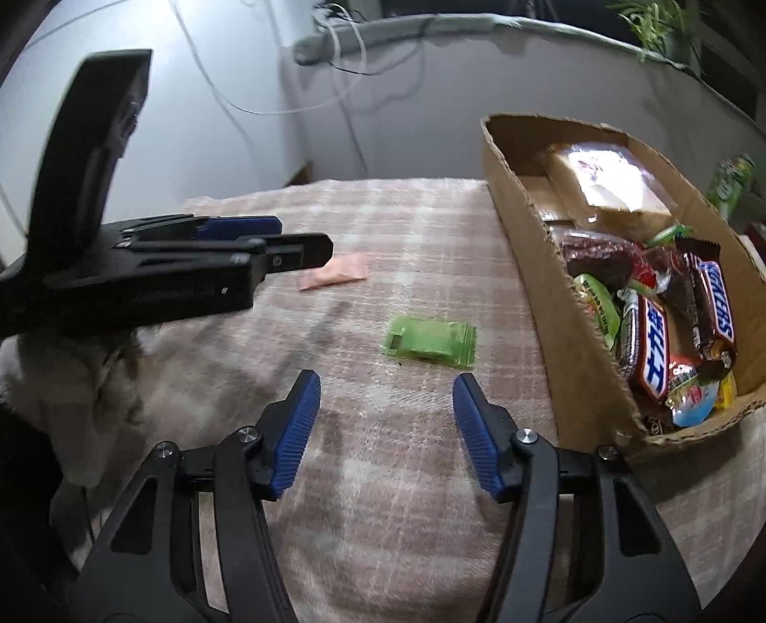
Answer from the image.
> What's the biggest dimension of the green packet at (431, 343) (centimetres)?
4.7
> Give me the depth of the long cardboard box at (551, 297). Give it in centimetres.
10.5
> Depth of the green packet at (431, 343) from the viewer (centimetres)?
14.5
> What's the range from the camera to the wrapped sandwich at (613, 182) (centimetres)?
15.6
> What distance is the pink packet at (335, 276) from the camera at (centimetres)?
18.6
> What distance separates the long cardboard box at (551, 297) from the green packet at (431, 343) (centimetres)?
6.3
